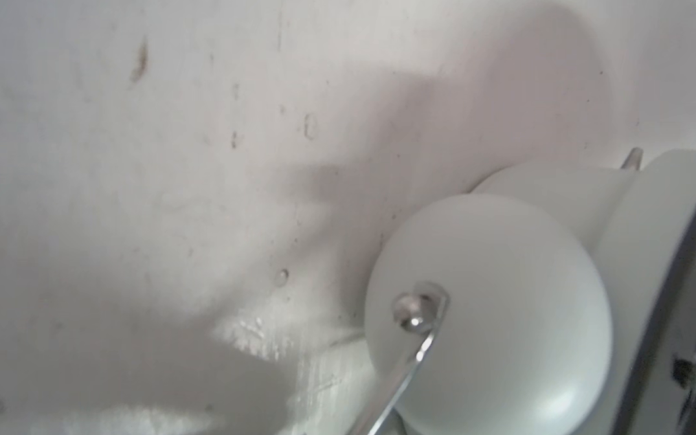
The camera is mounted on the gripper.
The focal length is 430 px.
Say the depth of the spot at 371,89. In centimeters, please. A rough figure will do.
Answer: 9 centimeters from the camera.
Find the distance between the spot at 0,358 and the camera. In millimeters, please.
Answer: The spot at 0,358 sits about 58 millimeters away.
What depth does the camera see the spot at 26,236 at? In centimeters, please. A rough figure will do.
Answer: Maybe 6 centimeters.
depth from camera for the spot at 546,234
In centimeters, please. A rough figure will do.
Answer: Close to 10 centimeters.
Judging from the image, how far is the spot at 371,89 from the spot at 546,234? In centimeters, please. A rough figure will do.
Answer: Around 4 centimeters.
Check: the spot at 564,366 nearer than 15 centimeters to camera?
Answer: Yep
